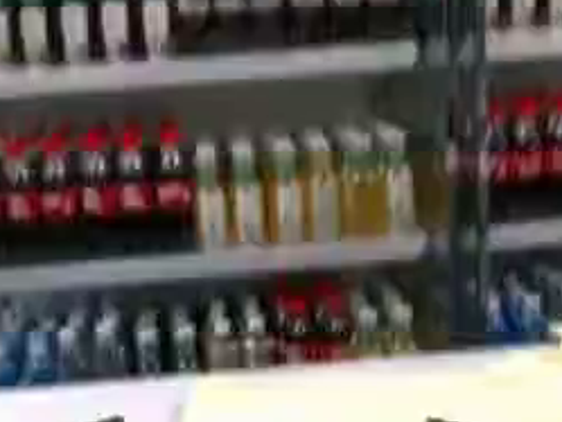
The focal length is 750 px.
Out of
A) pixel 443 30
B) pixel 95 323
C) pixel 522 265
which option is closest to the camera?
pixel 443 30

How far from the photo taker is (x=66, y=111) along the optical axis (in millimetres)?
1639

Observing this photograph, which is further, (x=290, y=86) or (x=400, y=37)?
(x=290, y=86)

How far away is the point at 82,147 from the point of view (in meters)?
1.394

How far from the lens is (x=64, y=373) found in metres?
1.382

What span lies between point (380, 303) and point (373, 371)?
90.9 cm

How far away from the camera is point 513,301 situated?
1.535m

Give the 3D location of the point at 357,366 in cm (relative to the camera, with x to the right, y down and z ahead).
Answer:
(6.8, 14.1, 67.1)

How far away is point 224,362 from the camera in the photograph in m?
1.436

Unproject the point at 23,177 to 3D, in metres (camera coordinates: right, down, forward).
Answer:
(-0.477, -0.062, 1.357)

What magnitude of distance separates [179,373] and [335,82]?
750 millimetres

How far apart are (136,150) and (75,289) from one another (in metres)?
0.398

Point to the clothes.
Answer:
[414,418]

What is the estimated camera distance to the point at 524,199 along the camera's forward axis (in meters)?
1.507

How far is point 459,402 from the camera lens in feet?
1.941

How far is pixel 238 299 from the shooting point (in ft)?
5.231

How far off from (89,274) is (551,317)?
0.910 metres
